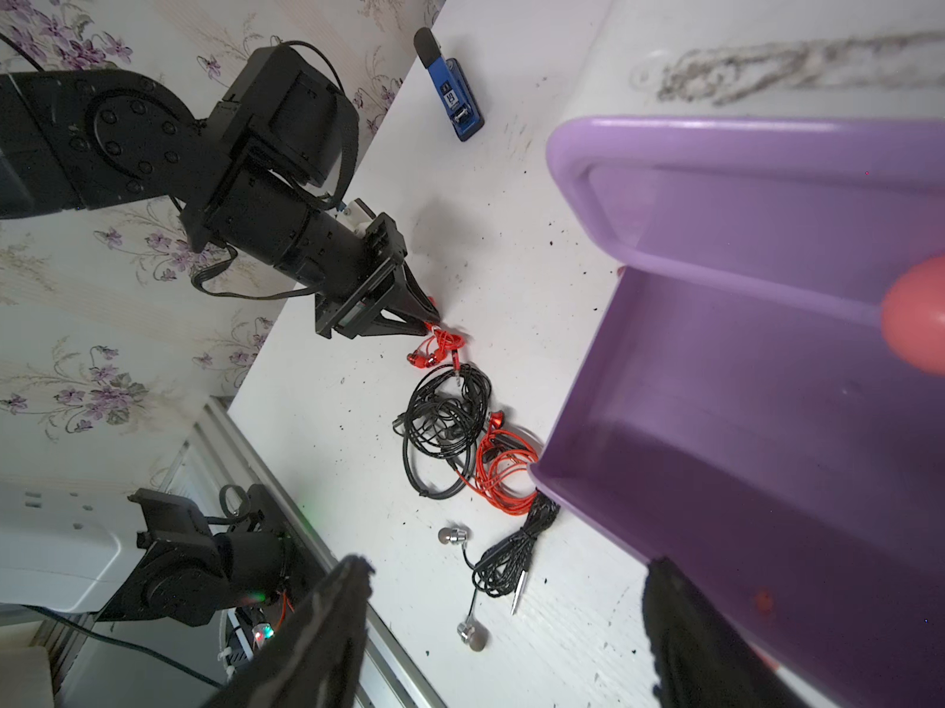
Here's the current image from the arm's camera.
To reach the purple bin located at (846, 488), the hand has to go right.
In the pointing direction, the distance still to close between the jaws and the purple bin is 6.1 centimeters.
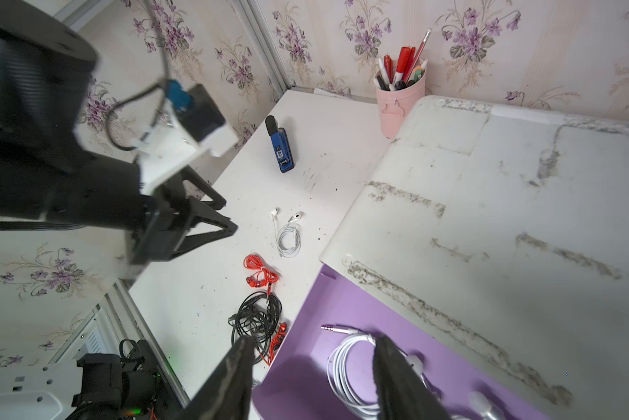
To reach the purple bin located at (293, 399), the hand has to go left.
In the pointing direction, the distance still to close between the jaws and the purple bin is 6.6 centimeters.
